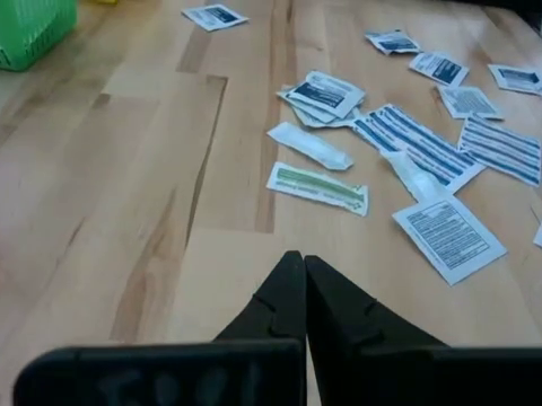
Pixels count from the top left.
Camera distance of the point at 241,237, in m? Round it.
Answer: 0.19 m.
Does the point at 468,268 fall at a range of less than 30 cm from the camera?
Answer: Yep.
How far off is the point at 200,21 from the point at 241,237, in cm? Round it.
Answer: 27 cm.
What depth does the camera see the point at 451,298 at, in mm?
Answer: 180 mm.
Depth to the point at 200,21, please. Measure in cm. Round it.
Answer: 36 cm.
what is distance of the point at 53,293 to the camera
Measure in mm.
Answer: 160 mm.
